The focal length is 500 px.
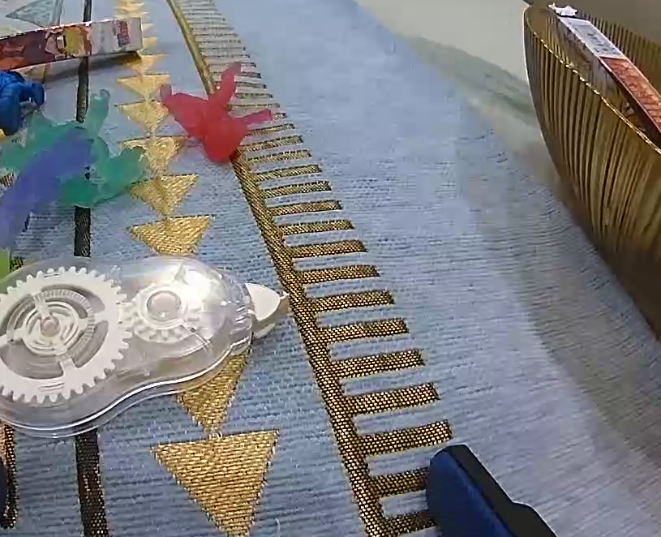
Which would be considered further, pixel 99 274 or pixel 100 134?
pixel 100 134

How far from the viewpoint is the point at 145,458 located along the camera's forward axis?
10.0cm

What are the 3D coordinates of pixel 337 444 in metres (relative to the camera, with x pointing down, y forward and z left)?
(0.041, 0.112, -0.003)

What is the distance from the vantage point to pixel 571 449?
124 mm

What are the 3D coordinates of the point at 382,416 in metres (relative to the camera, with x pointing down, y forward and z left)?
(0.036, 0.120, -0.014)

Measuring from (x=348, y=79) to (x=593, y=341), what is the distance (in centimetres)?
16.8

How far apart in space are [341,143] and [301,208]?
0.150 ft

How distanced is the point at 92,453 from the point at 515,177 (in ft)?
0.638

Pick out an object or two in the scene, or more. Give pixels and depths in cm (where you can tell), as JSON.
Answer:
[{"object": "cloth", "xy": [371, 221], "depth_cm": 16.9}, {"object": "clear correction tape dispenser", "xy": [112, 338]}, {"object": "gold bowl", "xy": [639, 221], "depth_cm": 13.6}]

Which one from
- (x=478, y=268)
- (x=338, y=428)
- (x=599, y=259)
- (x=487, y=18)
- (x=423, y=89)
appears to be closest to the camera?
(x=338, y=428)

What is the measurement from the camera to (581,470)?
120 millimetres

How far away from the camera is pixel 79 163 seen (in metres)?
0.141

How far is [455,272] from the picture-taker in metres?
0.160

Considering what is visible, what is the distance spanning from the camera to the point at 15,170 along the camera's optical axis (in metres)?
0.146

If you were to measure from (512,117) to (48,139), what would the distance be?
0.229 m

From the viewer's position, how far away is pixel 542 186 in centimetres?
21.1

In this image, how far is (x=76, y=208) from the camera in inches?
5.88

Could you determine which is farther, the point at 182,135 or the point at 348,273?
the point at 182,135
